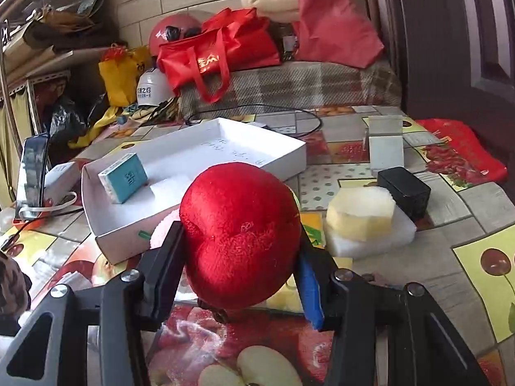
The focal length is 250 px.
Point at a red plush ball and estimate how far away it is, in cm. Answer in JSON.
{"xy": [240, 240], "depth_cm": 8.6}
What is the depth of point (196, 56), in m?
0.775
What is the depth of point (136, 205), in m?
0.336
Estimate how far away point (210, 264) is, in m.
0.086
